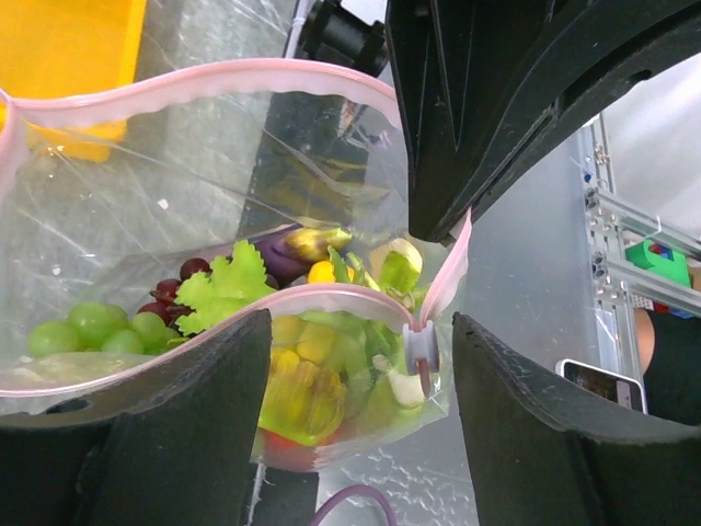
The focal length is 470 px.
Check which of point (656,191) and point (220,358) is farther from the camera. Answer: point (656,191)
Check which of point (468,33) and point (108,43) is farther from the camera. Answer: point (108,43)
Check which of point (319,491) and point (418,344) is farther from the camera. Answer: point (319,491)
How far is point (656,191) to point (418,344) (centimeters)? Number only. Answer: 172.4
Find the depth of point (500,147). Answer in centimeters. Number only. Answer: 12.9
